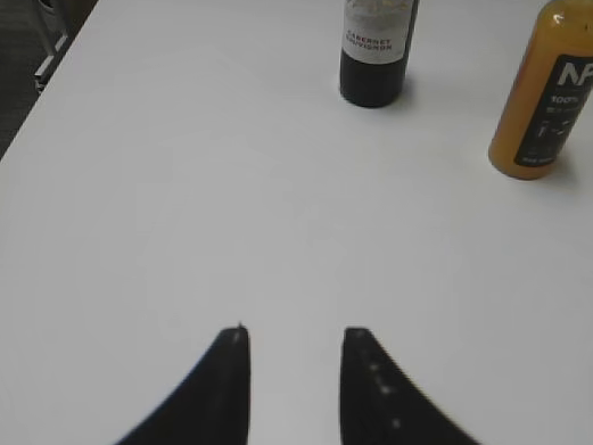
Prompt: Distance of the spot at pixel column 330, row 316 from the lens in cm? Digits only.
Response: 37.8

Prompt: Taking depth into account, what's the distance between the spot at pixel column 178, row 24 and the spot at pixel column 550, row 125 in cm? Digits only.
Response: 41.5

Prompt: I'd like the distance from the camera to the spot at pixel column 76, row 205. In cm, please. Digits only.
Response: 44.7

